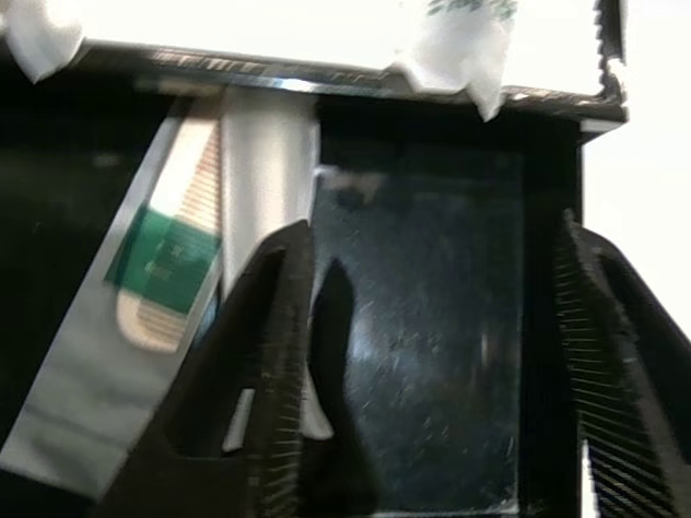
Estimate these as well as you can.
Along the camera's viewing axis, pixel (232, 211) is 22.5 centimetres out.
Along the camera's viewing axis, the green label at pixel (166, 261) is 23.1 centimetres out.
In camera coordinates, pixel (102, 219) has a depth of 23.3 centimetres.
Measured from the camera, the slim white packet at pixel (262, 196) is 22.3 centimetres away.
